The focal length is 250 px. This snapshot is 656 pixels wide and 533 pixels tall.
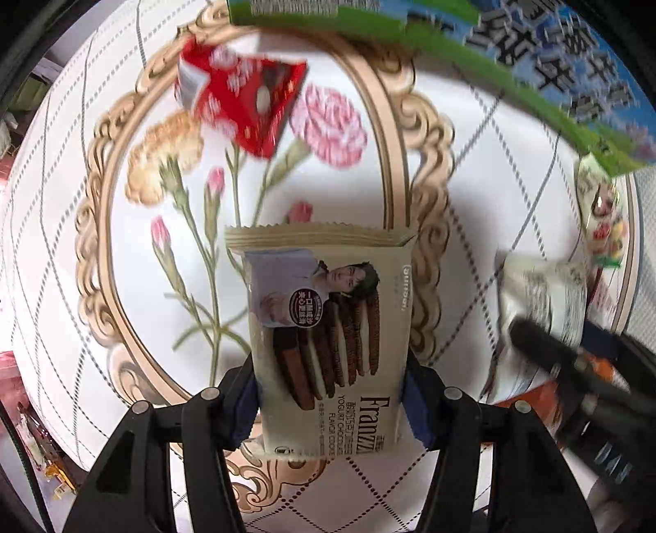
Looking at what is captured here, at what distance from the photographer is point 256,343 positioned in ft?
0.275

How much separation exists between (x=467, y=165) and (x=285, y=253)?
0.249 ft

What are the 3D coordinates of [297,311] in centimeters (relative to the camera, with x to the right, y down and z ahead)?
(-1.2, 1.1, 8.3)

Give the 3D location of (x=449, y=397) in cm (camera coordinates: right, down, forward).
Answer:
(4.0, 4.1, 7.3)

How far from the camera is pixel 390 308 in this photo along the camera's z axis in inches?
3.35

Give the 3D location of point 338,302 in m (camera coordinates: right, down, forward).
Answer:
(0.002, 0.008, 0.084)

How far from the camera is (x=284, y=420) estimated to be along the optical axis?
3.48 inches

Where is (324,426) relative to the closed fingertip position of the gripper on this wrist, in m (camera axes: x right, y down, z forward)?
(-0.003, 0.026, -0.041)

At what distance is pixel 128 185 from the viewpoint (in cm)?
7.0

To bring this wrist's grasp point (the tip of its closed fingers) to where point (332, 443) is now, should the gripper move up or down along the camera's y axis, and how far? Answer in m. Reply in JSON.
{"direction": "down", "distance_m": 0.036}

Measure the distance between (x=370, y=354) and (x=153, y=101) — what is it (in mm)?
138

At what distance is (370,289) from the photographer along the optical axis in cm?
8.4

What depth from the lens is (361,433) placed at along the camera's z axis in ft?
0.298

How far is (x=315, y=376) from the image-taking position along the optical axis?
87mm

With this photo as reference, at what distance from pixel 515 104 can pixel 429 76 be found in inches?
1.88

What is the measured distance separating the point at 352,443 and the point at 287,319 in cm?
6.2

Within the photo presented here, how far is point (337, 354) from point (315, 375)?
0.039 ft

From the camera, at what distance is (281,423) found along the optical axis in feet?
0.290

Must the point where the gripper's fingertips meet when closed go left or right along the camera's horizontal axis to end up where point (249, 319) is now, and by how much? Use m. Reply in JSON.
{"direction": "left", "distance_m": 0.028}

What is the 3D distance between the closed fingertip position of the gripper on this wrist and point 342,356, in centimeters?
4.5

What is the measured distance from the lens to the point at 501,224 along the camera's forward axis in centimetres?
8.4
